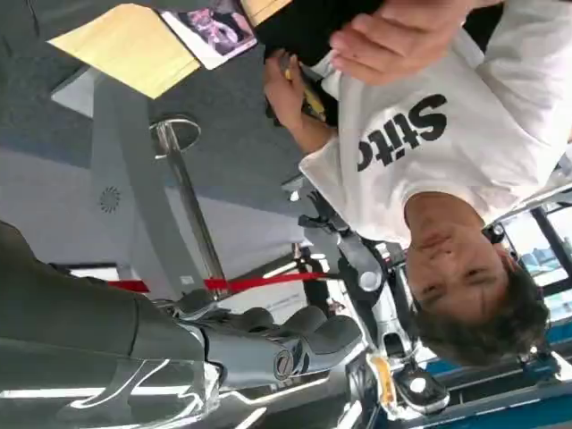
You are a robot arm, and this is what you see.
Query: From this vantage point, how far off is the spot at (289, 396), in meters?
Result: 6.981 m
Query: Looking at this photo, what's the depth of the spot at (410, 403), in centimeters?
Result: 180.2 cm
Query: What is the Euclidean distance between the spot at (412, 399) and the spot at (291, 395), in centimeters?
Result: 572.1 cm
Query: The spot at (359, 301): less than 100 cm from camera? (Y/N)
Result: N
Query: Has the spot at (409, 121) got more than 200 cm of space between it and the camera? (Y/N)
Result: N
